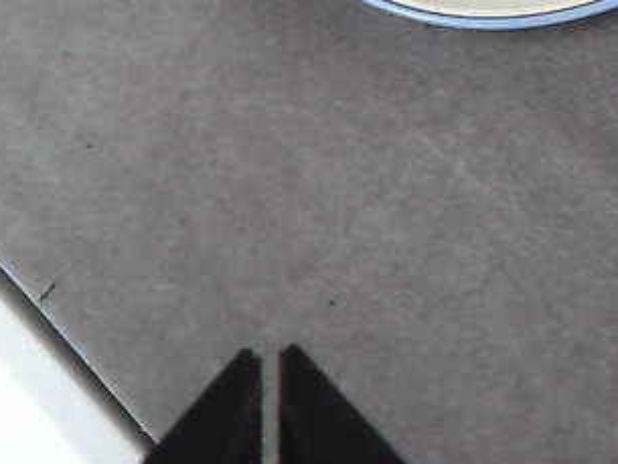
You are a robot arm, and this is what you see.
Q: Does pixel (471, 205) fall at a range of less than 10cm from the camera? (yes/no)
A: No.
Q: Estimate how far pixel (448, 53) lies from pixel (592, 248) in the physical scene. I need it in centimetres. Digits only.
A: 8.3
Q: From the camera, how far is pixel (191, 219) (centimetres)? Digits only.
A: 34.2
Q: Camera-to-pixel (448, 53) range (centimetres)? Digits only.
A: 32.3
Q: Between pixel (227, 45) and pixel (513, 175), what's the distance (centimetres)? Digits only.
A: 11.9
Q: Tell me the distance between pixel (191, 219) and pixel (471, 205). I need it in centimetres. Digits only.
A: 10.3
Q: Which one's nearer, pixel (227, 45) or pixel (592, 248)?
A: pixel (592, 248)
